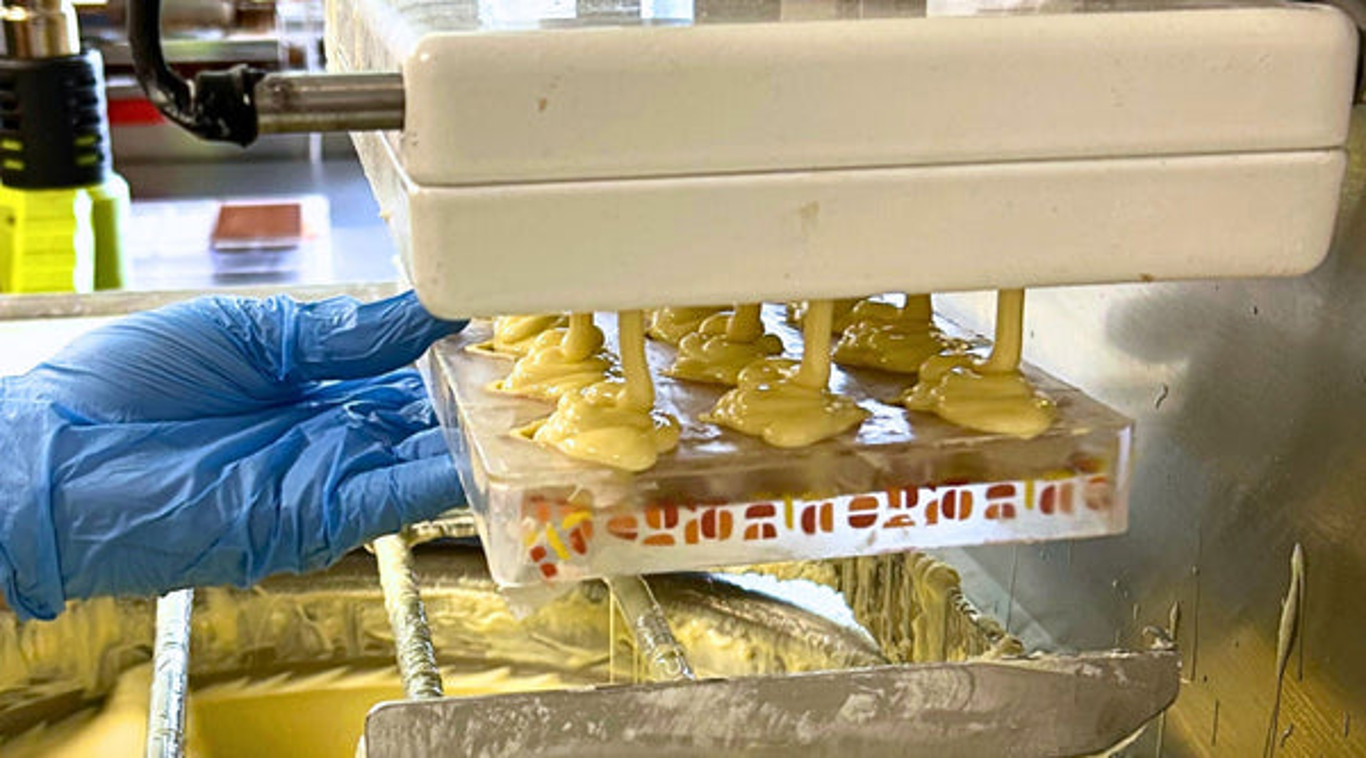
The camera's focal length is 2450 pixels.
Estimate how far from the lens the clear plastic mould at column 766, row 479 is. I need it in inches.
25.0in, roughly.
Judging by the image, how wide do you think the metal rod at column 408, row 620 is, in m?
Looks like 0.010m.
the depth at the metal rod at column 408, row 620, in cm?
The depth is 72.0cm.
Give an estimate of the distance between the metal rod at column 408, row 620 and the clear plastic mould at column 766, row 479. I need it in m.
Approximately 0.141m.
